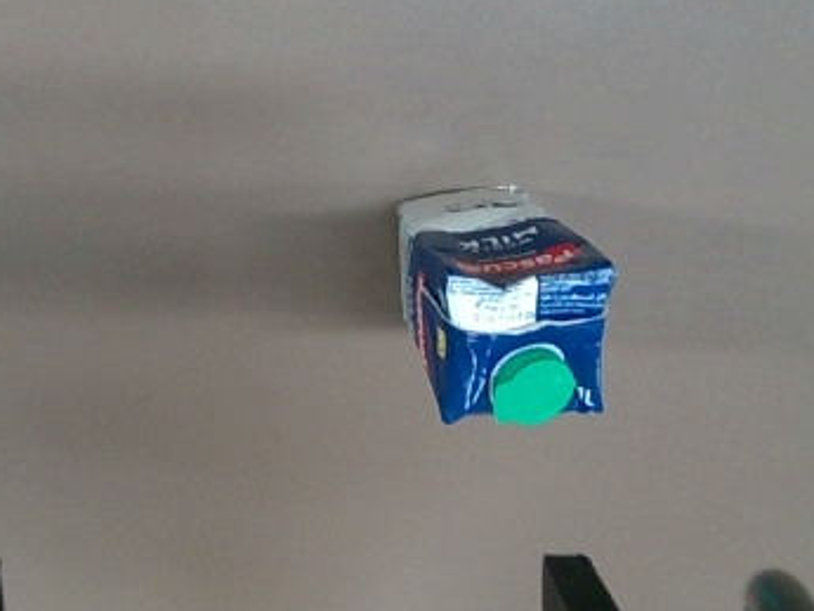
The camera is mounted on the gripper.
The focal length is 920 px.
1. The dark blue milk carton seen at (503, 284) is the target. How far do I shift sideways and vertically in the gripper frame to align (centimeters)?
right 7.8 centimeters, up 2.1 centimeters
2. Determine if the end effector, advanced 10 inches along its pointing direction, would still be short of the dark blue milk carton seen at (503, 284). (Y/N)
N
